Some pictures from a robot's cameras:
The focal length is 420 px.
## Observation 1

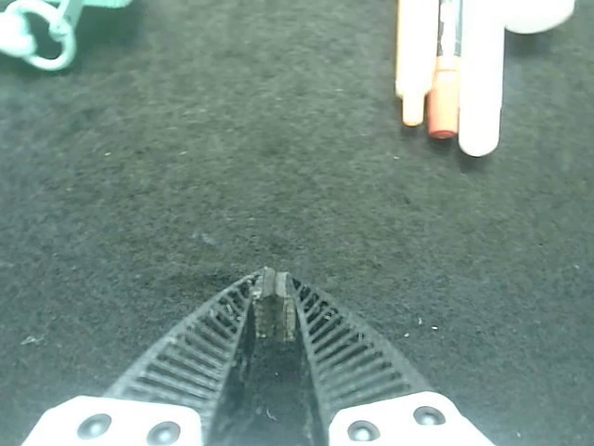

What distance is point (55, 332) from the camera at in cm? 15.0 centimeters
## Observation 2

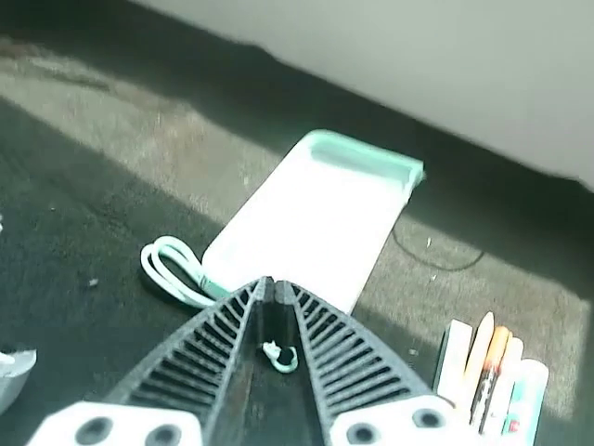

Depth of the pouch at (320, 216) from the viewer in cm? 40.7 centimeters
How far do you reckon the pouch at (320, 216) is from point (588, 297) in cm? 24.7 centimeters
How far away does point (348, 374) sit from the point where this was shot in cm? 9.0 centimeters
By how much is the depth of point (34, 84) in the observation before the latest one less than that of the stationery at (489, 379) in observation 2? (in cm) 15.1 centimeters
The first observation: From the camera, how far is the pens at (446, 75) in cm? 14.6 centimeters
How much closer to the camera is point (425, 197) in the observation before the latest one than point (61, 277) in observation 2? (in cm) 20.0 centimeters
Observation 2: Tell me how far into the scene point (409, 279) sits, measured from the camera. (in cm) 37.1 centimeters
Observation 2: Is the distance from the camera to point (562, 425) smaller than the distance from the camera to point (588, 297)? yes
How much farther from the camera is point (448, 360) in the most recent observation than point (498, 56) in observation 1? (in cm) 17.6 centimeters
